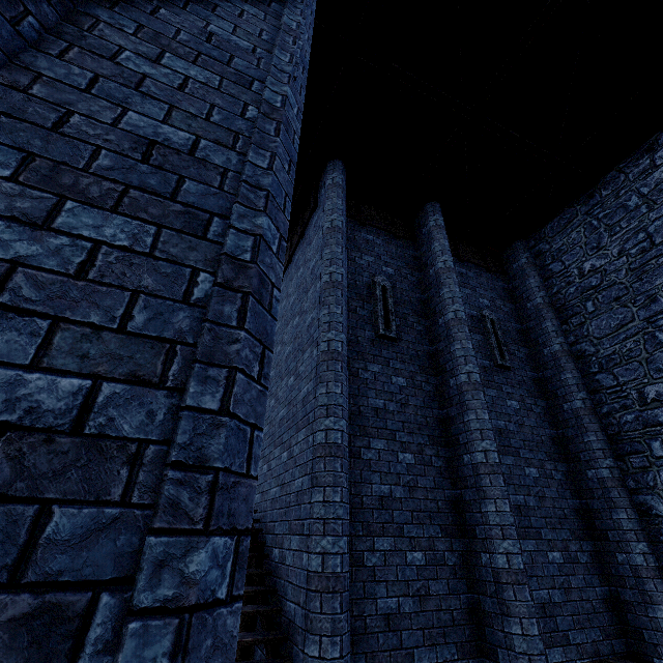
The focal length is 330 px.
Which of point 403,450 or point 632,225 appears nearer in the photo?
point 403,450

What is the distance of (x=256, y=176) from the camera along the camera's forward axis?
1938 millimetres

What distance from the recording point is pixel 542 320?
9.06m

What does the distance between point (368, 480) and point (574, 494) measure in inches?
202

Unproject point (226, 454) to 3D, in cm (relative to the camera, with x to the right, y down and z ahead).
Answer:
(-37, 44, 118)

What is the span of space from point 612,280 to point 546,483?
5.04 meters

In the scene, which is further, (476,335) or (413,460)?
(476,335)

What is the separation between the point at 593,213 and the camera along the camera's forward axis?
8.75 metres

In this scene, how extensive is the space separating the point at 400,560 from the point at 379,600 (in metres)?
0.61

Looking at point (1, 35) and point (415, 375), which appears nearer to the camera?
point (1, 35)

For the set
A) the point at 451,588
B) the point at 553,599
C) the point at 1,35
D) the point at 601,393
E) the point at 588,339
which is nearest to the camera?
the point at 1,35

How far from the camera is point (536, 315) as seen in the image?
9.25 metres

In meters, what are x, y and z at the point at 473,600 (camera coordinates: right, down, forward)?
(2.27, 4.28, 5.27)

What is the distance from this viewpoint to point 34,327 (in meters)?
1.12

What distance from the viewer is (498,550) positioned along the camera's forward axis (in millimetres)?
5109

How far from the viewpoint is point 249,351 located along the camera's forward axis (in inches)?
56.2

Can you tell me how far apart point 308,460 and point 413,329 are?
4066 millimetres

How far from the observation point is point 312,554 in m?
4.12

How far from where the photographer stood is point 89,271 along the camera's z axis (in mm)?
1286

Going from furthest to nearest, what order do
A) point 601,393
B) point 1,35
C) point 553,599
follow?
point 601,393, point 553,599, point 1,35

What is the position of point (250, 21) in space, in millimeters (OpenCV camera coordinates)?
(-714, -2724, 2910)

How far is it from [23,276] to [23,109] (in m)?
0.94

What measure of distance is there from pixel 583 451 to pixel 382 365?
501 centimetres
